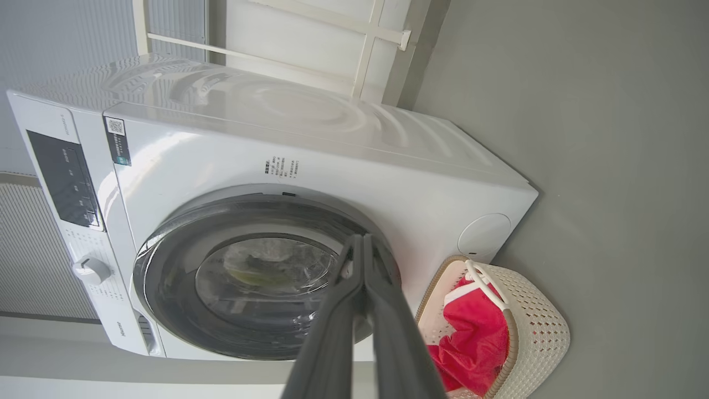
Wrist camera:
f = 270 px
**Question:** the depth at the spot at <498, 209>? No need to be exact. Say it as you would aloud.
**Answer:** Four hundred fifty-six millimetres.

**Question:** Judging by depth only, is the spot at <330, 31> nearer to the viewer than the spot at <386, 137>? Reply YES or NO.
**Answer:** NO.

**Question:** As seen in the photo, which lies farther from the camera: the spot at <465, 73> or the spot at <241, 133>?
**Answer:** The spot at <465, 73>.

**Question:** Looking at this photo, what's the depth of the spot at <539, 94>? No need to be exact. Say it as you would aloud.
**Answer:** Four hundred ninety-four millimetres.

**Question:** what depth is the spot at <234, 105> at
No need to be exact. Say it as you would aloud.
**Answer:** Four hundred thirty-eight millimetres.

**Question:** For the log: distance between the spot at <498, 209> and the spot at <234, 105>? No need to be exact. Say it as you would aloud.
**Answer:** Four hundred sixty-nine millimetres.

